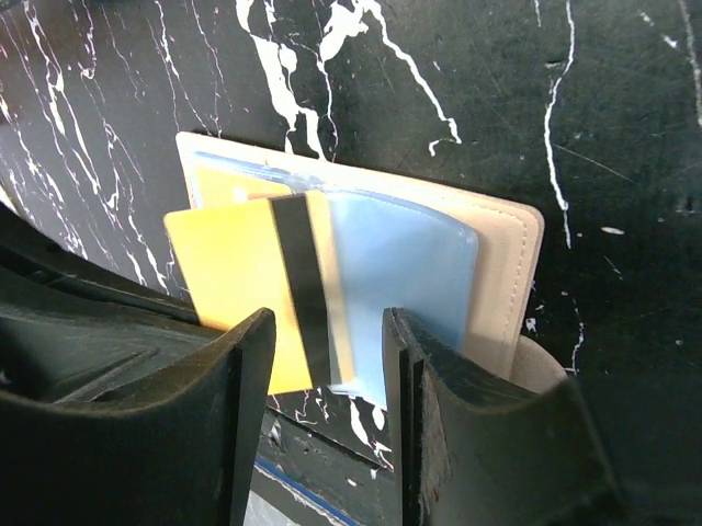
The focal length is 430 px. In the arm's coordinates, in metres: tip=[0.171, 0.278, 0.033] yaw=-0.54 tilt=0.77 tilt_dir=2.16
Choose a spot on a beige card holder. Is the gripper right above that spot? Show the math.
Beige card holder: pixel (508, 227)
Where the gripper would land: (350, 299)
Gap right in the image ≈ 0.047 m
Gap up in the image ≈ 0.044 m
Image right, in the arm's axes = (cos(yaw), sin(yaw)) = (cos(-0.54), sin(-0.54)) = (0.858, -0.514)
Image up, in the arm's axes = (-sin(yaw), cos(yaw)) = (0.514, 0.858)
Move = gap right * image right + gap up * image up = 0.047 * (0.858, -0.514) + 0.044 * (0.514, 0.858) = (0.063, 0.014) m
Goal = tip + move = (0.171, 0.278) + (0.063, 0.014) = (0.234, 0.292) m
Distance to move = sqrt(0.063^2 + 0.014^2) = 0.065 m
Lined up (within 0.02 m)? 0.065 >= 0.02, so no
